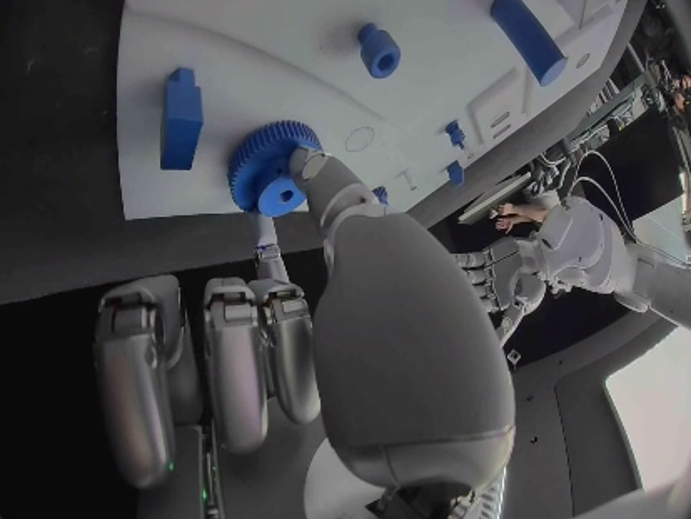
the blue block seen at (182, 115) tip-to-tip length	31 mm.
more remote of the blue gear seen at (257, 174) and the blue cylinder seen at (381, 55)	The blue gear.
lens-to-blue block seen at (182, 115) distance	58 mm.
